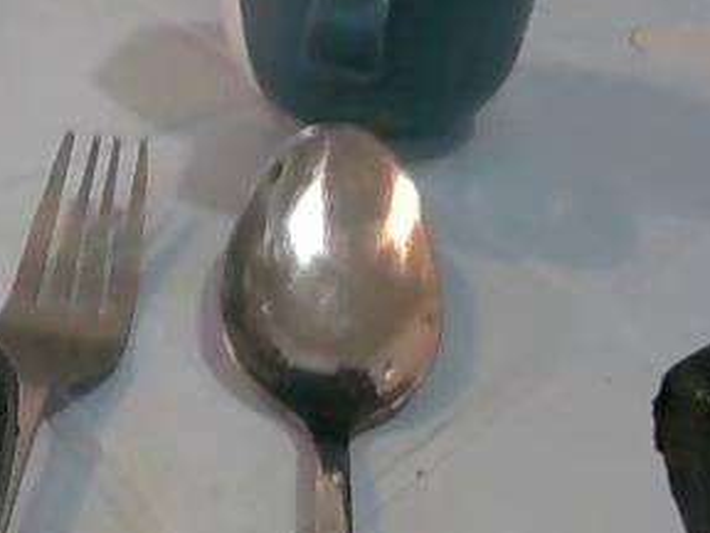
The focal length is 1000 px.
Of point (166,30) and point (321,122), the camera is farther from point (166,30).
From the look of it, point (324,109) is 242 mm from the camera.
Of point (371,203) and point (80,479), the more remote from the camera is point (371,203).
From the viewpoint of this photo, point (252,329) is 176 mm away.
